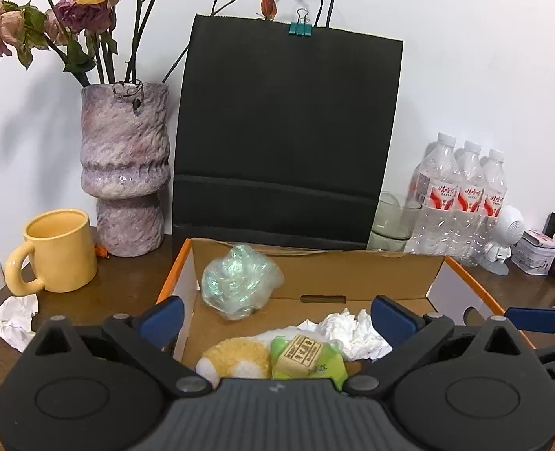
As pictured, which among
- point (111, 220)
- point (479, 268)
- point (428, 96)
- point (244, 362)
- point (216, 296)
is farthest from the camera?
point (479, 268)

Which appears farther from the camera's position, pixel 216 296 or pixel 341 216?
pixel 341 216

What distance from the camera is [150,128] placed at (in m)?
0.33

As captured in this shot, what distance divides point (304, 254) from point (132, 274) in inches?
8.97

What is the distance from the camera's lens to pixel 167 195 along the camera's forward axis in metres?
0.45

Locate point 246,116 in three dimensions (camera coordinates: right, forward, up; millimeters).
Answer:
(-36, 321, 125)

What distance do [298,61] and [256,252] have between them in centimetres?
22.4

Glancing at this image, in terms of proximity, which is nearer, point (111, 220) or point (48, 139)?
point (111, 220)

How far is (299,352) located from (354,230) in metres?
0.23

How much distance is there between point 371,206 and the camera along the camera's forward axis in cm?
35.6

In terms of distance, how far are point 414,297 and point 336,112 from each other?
0.872 ft

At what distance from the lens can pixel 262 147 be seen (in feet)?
1.10

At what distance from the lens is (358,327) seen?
0.26 meters

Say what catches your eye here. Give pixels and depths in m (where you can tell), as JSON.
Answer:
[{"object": "tile", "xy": [299, 352], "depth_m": 0.174}, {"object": "film wad", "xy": [239, 283]}, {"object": "mug", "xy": [58, 252], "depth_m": 0.269}]

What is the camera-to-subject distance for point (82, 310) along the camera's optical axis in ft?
0.89

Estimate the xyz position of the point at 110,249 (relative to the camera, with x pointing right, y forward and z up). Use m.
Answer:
(-0.244, 0.378, -0.035)

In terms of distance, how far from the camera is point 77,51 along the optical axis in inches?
10.09

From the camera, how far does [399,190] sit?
480 millimetres
